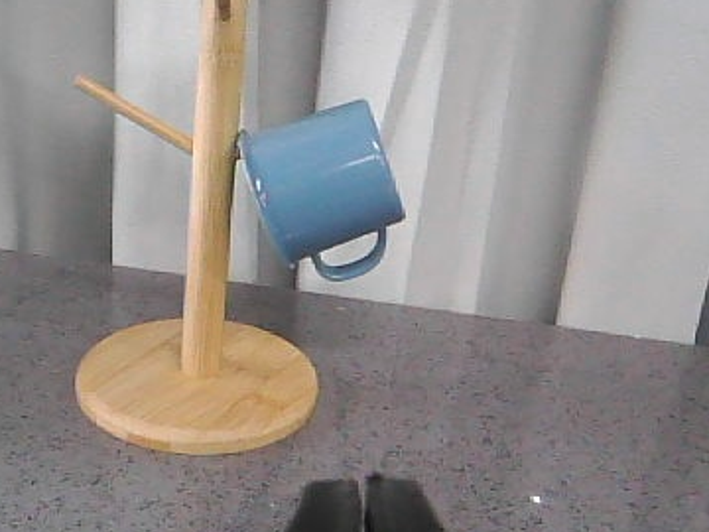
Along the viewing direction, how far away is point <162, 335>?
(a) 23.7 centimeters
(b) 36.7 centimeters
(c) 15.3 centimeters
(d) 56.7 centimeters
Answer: d
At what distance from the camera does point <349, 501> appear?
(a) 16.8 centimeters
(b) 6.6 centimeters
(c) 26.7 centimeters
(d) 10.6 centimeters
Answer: d
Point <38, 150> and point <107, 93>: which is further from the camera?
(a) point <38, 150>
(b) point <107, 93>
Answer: a
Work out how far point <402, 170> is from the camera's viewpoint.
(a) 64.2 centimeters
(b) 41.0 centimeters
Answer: a
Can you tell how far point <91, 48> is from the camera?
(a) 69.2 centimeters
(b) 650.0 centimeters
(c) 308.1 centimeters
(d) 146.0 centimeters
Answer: a
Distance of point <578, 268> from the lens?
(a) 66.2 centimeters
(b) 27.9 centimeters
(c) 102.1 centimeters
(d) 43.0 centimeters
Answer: a
